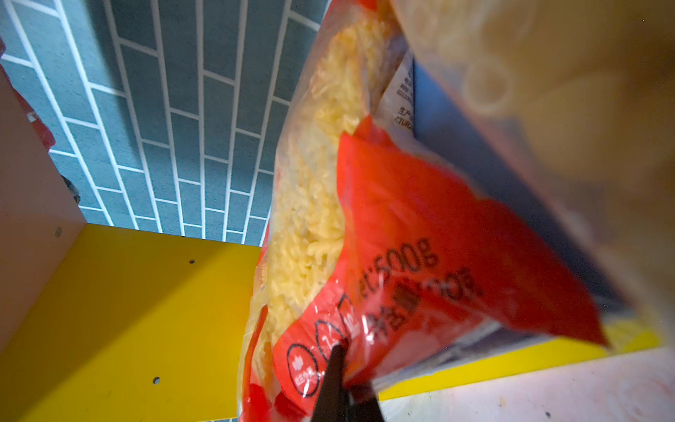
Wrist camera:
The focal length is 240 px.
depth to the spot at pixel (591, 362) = 15.1 cm
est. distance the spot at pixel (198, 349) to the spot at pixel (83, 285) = 14.0 cm
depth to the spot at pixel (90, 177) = 38.2 cm
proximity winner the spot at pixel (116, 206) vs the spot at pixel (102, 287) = the spot at pixel (102, 287)
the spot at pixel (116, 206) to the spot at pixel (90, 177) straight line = 6.8 cm
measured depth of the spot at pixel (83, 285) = 26.1 cm
